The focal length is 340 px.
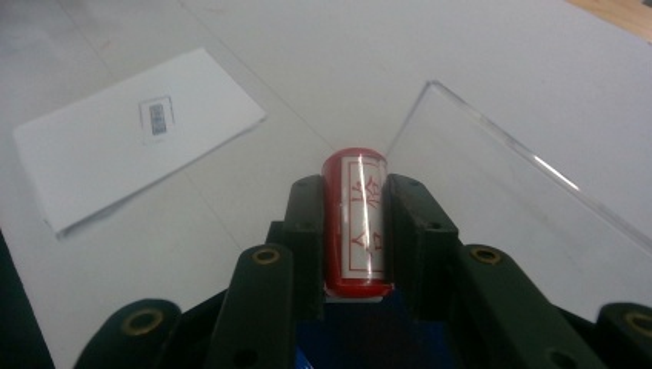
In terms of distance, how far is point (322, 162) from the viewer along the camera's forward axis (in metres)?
0.23

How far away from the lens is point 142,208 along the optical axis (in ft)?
0.70

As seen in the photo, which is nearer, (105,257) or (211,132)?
(105,257)

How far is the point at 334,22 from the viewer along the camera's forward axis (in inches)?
12.31

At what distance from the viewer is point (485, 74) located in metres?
0.28

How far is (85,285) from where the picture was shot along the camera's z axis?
18.8 centimetres

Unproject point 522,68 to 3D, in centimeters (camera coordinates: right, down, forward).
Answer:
(16.9, -9.9, 28.5)

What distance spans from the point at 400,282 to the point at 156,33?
1.060 feet

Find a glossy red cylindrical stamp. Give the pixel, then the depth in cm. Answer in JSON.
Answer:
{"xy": [354, 223], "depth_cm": 9.1}

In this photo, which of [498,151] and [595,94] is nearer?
[498,151]

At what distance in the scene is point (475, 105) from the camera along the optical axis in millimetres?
263

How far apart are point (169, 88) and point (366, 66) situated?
0.531 feet

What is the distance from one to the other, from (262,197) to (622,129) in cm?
27.3

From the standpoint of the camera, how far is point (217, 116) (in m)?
0.25

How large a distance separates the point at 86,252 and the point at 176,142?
3.51 inches

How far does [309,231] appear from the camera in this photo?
0.08 meters

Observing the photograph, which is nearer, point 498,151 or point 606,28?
point 498,151

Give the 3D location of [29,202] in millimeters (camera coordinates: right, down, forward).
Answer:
(-191, 12, 214)
